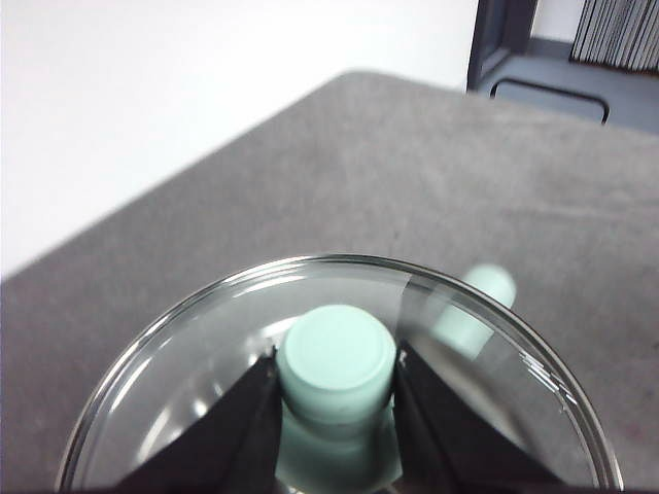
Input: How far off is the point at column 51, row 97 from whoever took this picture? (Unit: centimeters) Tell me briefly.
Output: That's 43.6 centimeters.
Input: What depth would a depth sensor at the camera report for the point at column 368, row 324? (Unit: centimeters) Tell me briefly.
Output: It's about 11.9 centimeters away.
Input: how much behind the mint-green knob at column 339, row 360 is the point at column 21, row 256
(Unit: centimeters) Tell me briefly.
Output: 35.3 centimeters farther.
